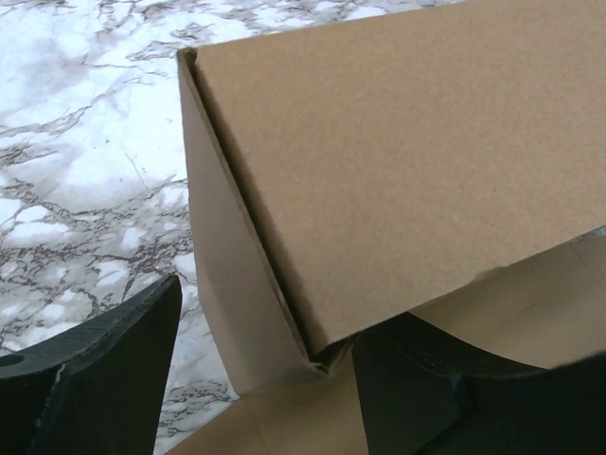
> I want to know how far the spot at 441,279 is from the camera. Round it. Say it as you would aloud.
three inches
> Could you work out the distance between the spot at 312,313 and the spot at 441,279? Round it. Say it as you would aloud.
one inch
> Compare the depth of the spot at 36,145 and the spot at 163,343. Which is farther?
the spot at 36,145
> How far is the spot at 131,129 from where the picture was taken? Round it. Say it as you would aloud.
eleven inches
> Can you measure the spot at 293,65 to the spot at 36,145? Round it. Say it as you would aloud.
nine inches
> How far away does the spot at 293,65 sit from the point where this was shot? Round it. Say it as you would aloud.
four inches
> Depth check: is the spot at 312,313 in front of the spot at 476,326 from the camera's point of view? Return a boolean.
true
